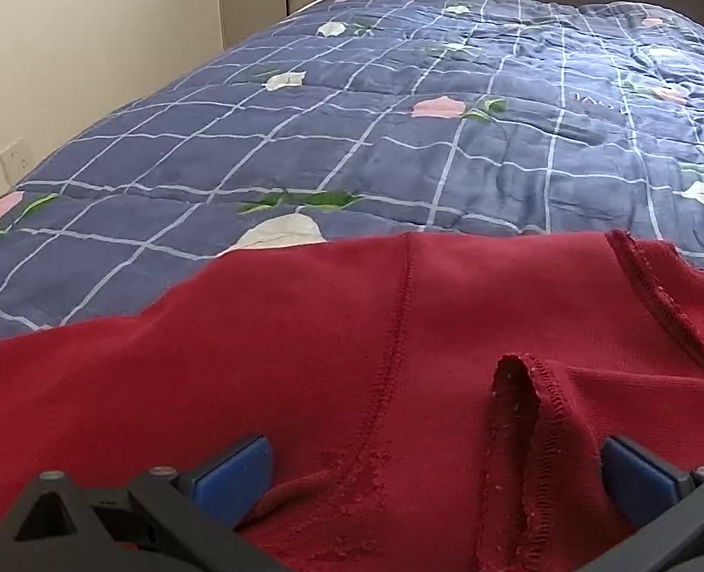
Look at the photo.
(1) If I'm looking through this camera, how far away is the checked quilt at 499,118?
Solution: The checked quilt at 499,118 sits about 14.3 in away.
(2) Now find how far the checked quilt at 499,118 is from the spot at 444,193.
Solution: Approximately 5.2 in.
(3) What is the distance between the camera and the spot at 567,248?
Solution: That's 8.2 in.
